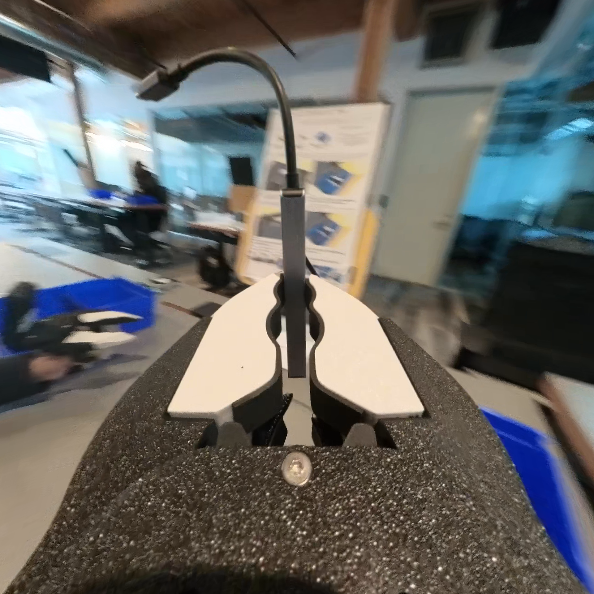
[request] Not the pixel distance, the real one: how far is the slim dark grey USB hub at pixel [292, 231] from the free plug at pixel [157, 85] in m? Answer in JSON.
[reply] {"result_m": 0.096}
[request] Which of the two, pixel [94, 314] or the free plug at pixel [157, 85], is further from the camera? Answer in JSON.
[reply] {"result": "pixel [94, 314]"}
[request] How much distance lies between pixel [94, 314] and pixel [148, 432], point to point in m? Answer in JSON.
[reply] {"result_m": 0.530}
[request] distance from camera to the slim dark grey USB hub at pixel [292, 231] in m? Answer in JSON.
[reply] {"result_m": 0.107}
[request] Which is closer to the camera if you compare pixel [4, 119] and pixel [161, 7]? Answer in JSON.
[reply] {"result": "pixel [161, 7]"}
[request] For this image, determine the depth of pixel [1, 388]. [m] Answer in JSON.
[reply] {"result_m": 0.403}
[request] which one is more distant pixel [148, 432] or pixel [356, 92]
Answer in JSON.
[reply] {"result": "pixel [356, 92]"}
[request] Determine the distance from pixel [4, 119] to pixel [161, 7]. [m] Answer in JSON.
[reply] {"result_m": 3.466}
